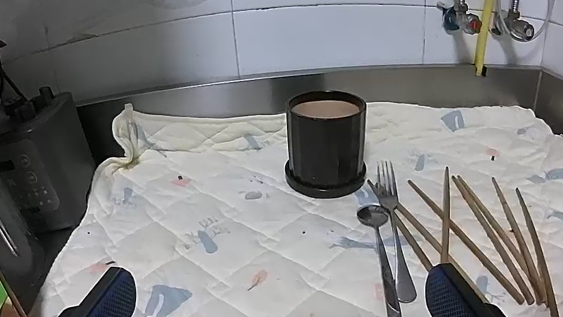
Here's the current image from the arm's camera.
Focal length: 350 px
Measured across, the black cylindrical holder @ (327, 122) comes to 10 cm.
Straight-line distance, the black cylindrical holder @ (327, 122) to the metal spoon @ (371, 215): 13 cm.
The distance between the lens and the metal spoon @ (371, 215) is 42 cm.
